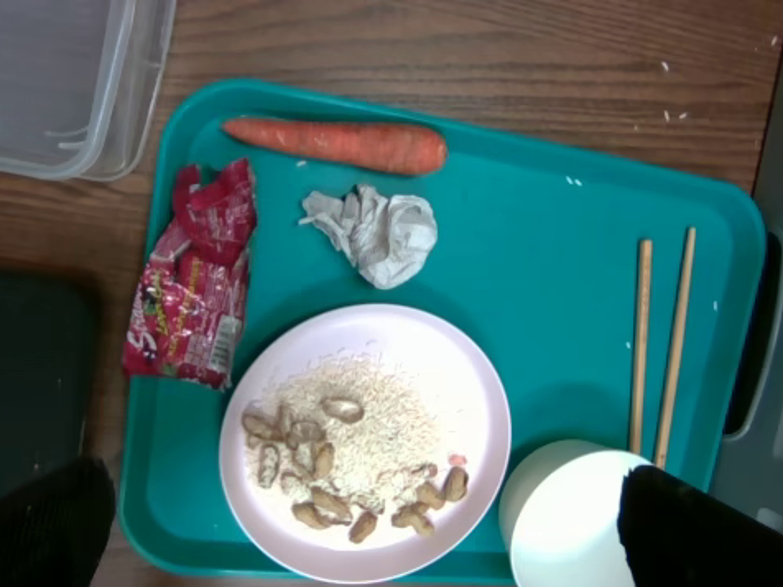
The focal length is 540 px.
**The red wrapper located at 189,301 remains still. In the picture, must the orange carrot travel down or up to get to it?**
down

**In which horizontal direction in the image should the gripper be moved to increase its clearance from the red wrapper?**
right

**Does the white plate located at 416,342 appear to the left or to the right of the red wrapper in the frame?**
right

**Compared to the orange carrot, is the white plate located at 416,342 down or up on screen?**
down

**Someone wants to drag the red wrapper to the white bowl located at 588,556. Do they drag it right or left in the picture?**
right

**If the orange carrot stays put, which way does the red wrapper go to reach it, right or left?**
right

